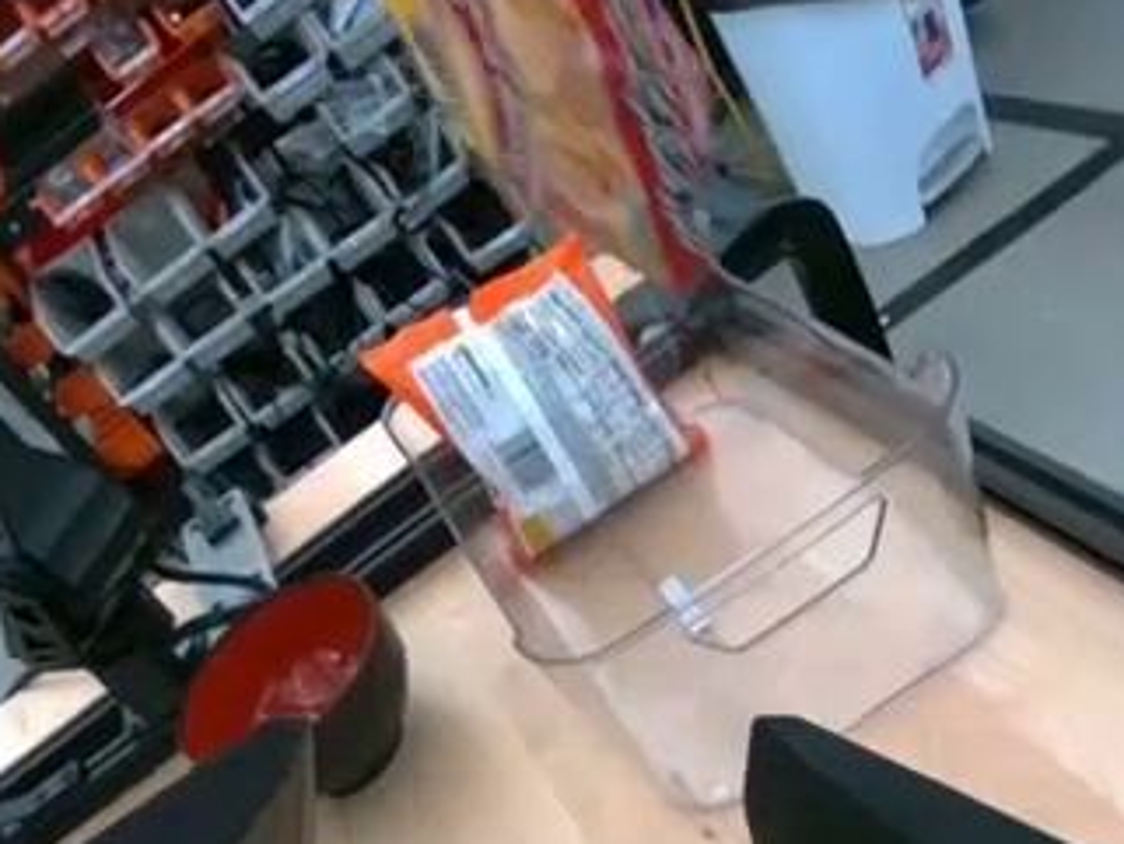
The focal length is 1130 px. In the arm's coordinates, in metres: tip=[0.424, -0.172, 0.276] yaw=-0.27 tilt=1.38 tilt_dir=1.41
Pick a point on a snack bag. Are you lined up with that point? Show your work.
Snack bag: at (519, 372)
Spot straight below the gripper: below the image
Error right in the image: about -0.038 m
Error up in the image: about 0.400 m
Image right, in the arm's axes = (cos(yaw), sin(yaw)) = (cos(-0.27), sin(-0.27)) = (0.964, -0.267)
Image up, in the arm's axes = (-sin(yaw), cos(yaw)) = (0.267, 0.964)
Move = error right * image right + error up * image up = -0.038 * (0.964, -0.267) + 0.400 * (0.267, 0.964) = (0.070, 0.396) m
Goal = tip + move = (0.424, -0.172) + (0.070, 0.396) = (0.494, 0.224) m
Distance to move = sqrt(0.070^2 + 0.396^2) = 0.402 m
Lined up (within 0.02 m)? 0.402 >= 0.02, so no
